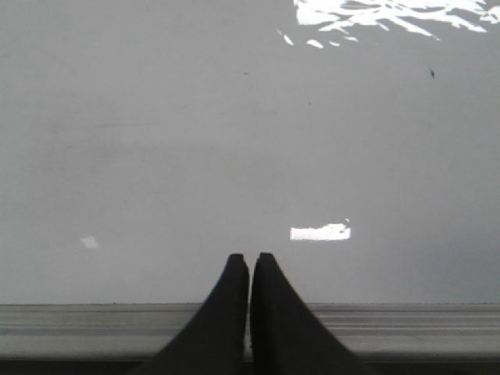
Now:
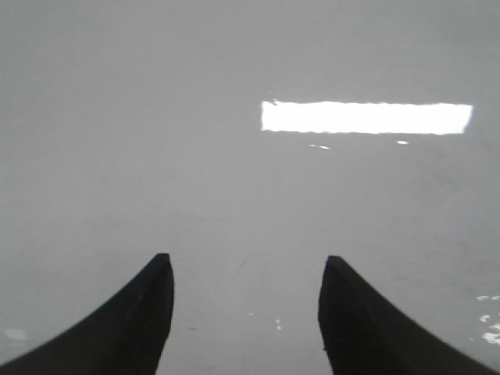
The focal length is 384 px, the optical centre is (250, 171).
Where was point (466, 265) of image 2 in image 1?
out of view
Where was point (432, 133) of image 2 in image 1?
out of view
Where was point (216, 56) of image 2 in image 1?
out of view
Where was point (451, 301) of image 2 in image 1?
out of view
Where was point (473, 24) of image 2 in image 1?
out of view
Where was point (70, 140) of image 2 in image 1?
out of view
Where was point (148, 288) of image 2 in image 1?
on the gripper
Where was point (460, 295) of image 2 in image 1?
out of view
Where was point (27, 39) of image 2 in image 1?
out of view
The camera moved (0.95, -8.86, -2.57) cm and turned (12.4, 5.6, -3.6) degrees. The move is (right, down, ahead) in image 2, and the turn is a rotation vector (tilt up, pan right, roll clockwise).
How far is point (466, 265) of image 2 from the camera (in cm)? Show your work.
In image 1: out of view, so can't triangulate
Depth by eye ≈ 20.5 cm
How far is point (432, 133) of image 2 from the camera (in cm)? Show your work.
In image 1: out of view, so can't triangulate
Depth by eye ≈ 22.3 cm
